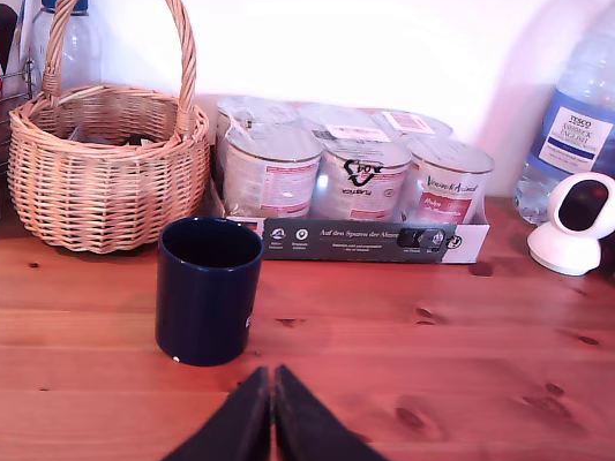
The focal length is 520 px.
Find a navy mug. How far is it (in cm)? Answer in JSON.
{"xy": [209, 288], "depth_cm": 38.2}
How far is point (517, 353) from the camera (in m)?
0.494
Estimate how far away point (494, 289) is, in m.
0.584
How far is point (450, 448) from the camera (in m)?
0.388
